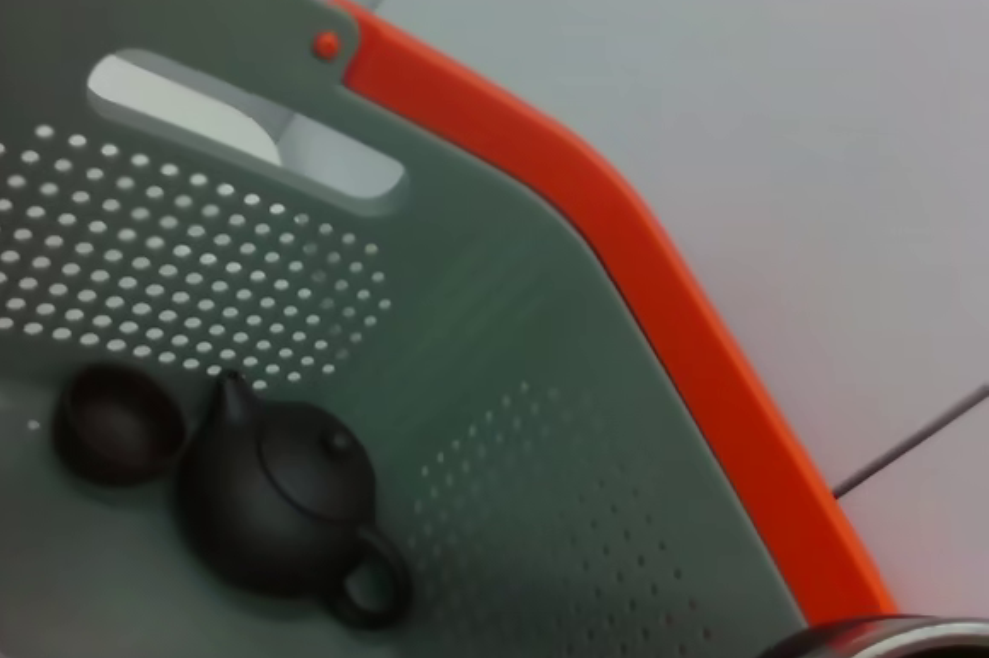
the small dark teacup near (x=121, y=420) ↔ the black teapot near (x=282, y=496) distance	6.9cm.
the small dark teacup grip opening	4.6cm.
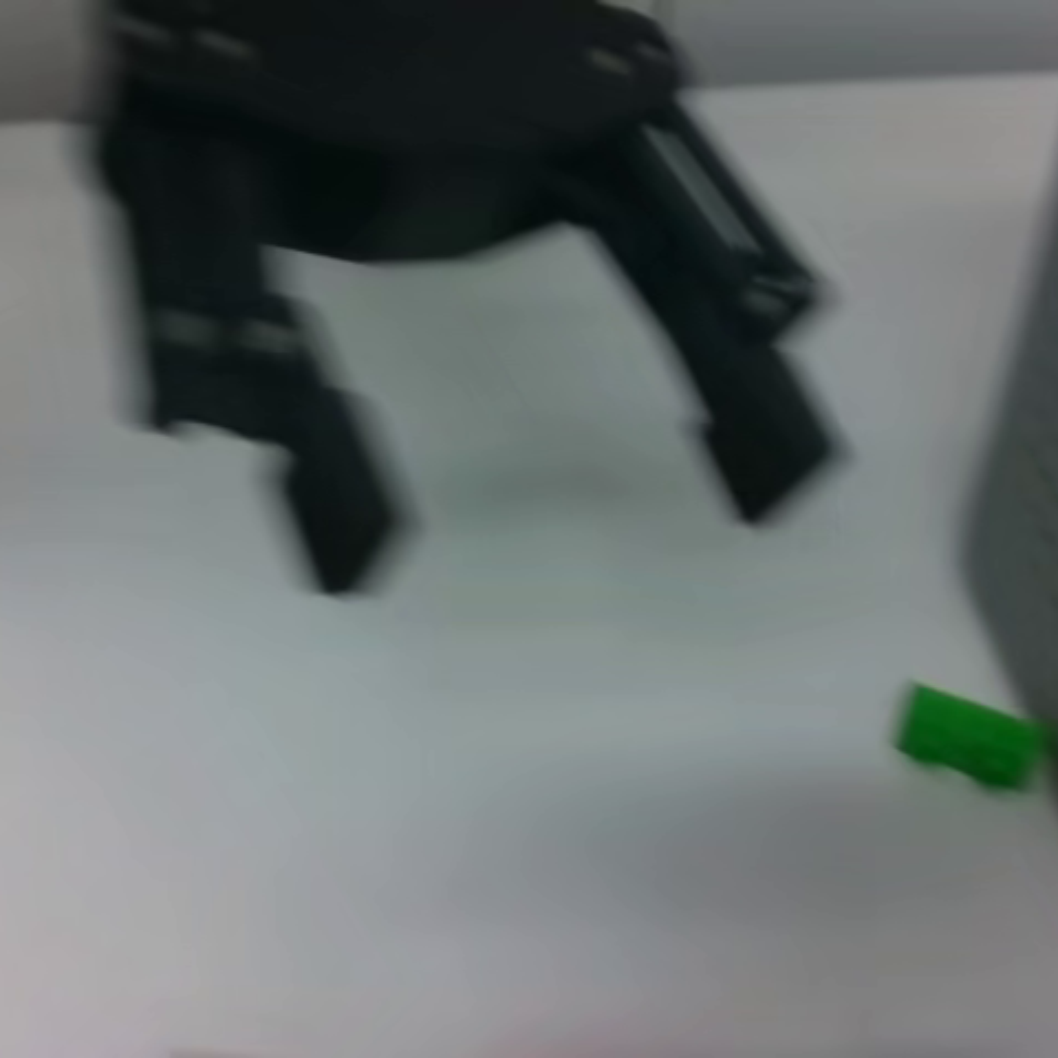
the green block grip opening	1.7cm.
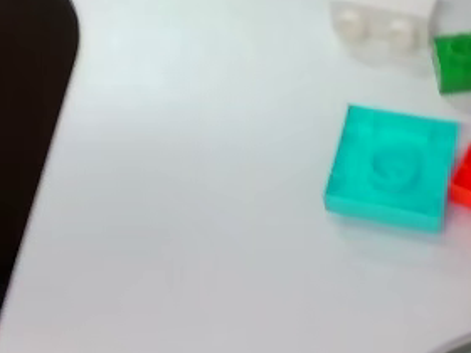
the teal block grip opening	3.1cm.
